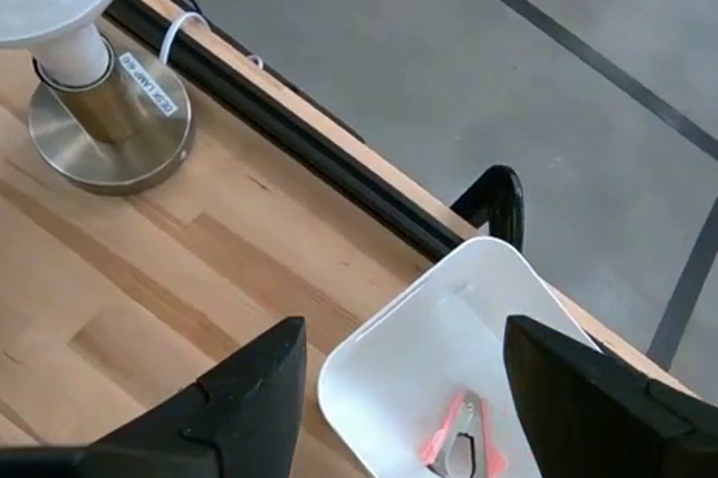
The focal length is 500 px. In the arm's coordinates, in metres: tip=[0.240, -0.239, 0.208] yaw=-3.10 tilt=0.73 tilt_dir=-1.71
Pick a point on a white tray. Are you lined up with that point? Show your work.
White tray: pixel (423, 351)
Going straight down, the gripper lands at: (325, 399)
Offset right in the image: about 0.064 m
Offset up in the image: about 0.031 m
Image right, in the arm's axes = (cos(yaw), sin(yaw)) = (cos(-3.10), sin(-3.10)) = (-0.999, -0.042)
Image up, in the arm's axes = (-sin(yaw), cos(yaw)) = (0.042, -0.999)
Move = offset right * image right + offset up * image up = 0.064 * (-0.999, -0.042) + 0.031 * (0.042, -0.999) = (-0.063, -0.034) m
New position = tip + move = (0.240, -0.239) + (-0.063, -0.034) = (0.177, -0.273) m
Distance to move = sqrt((-0.063)^2 + (-0.034)^2) = 0.072 m
Lined up (within 0.02 m)? 0.072 >= 0.02, so no
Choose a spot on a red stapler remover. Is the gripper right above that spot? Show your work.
Red stapler remover: pixel (468, 418)
Going straight down, the gripper lands at: (325, 399)
Offset right in the image: about 0.090 m
Offset up in the image: about -0.011 m
Image right, in the arm's axes = (cos(yaw), sin(yaw)) = (cos(-3.10), sin(-3.10)) = (-0.999, -0.042)
Image up, in the arm's axes = (-sin(yaw), cos(yaw)) = (0.042, -0.999)
Move = offset right * image right + offset up * image up = 0.090 * (-0.999, -0.042) + (-0.011) * (0.042, -0.999) = (-0.090, 0.007) m
New position = tip + move = (0.240, -0.239) + (-0.090, 0.007) = (0.150, -0.232) m
Distance to move = sqrt((-0.090)^2 + 0.007^2) = 0.090 m
Lined up (within 0.02 m)? 0.090 >= 0.02, so no
